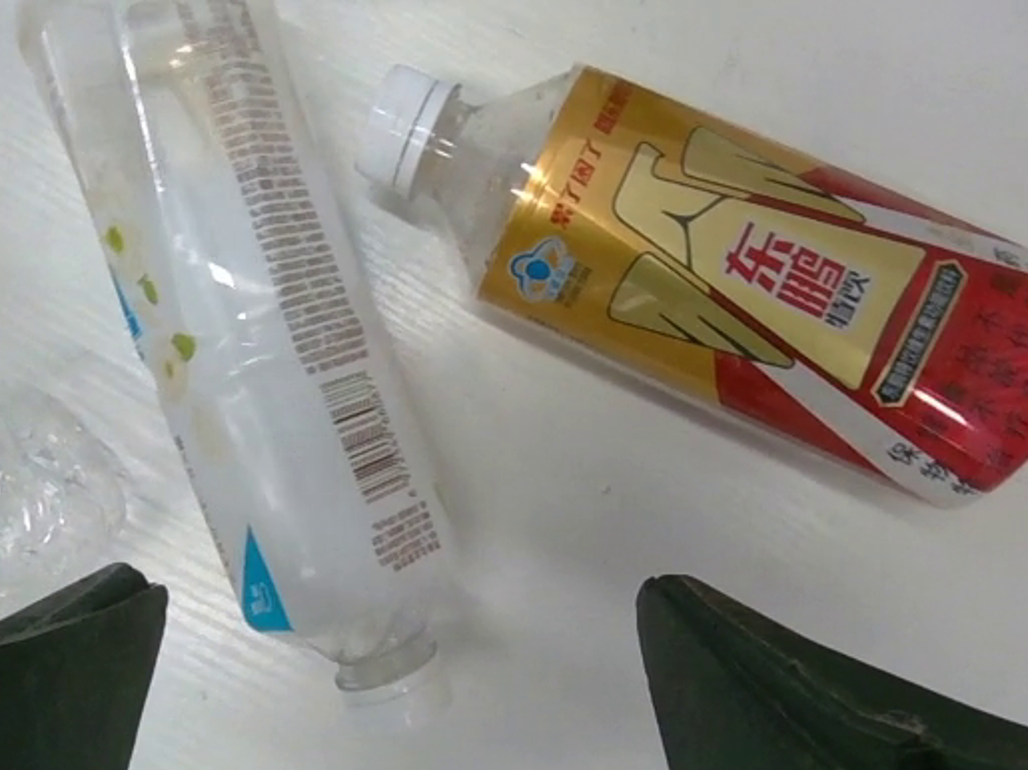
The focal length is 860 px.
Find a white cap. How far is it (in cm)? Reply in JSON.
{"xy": [414, 94], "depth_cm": 21.3}
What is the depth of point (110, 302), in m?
0.261
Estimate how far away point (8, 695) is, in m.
0.094
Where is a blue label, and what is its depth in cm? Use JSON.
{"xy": [260, 599], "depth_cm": 21.5}
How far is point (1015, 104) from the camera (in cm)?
25.6
